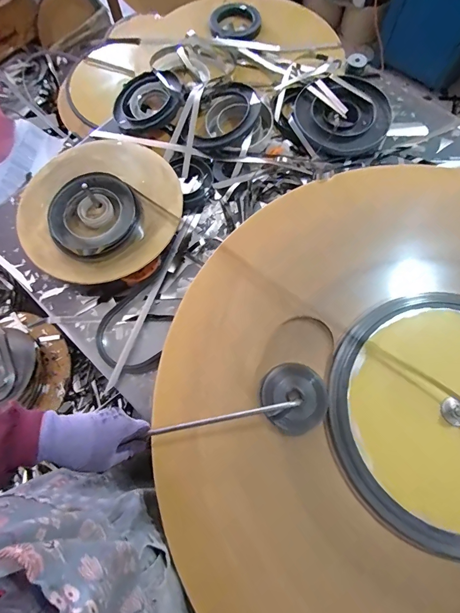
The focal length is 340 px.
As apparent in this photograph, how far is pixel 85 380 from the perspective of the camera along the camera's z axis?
4.146 feet

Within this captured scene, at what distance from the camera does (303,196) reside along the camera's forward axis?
0.58 meters

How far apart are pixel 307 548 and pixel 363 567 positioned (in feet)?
0.25

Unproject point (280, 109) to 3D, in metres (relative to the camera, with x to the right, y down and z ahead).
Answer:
(0.107, -0.418, 0.723)

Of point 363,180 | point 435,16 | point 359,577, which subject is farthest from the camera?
point 435,16

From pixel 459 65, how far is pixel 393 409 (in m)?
1.89

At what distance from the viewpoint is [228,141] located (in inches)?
25.72

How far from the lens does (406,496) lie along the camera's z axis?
1.455 ft

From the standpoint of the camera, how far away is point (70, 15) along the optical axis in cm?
102.5

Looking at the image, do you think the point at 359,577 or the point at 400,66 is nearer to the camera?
the point at 359,577

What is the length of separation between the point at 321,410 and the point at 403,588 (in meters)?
0.26

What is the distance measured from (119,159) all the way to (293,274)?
0.40 meters

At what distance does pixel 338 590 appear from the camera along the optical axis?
474 millimetres

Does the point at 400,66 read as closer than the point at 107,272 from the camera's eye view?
No

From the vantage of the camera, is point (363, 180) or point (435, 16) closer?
point (363, 180)

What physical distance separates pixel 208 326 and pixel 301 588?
0.40 m

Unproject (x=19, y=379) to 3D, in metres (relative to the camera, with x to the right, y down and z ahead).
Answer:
(-0.509, 0.175, 0.823)

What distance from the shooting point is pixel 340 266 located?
0.55 m

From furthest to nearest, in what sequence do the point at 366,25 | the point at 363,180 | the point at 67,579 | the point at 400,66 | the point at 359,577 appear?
1. the point at 366,25
2. the point at 400,66
3. the point at 363,180
4. the point at 359,577
5. the point at 67,579

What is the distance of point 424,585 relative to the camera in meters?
0.45

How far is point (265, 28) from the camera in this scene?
2.941ft

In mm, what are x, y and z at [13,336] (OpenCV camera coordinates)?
(-557, 77, 880)

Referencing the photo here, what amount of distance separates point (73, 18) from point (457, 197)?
1192 mm
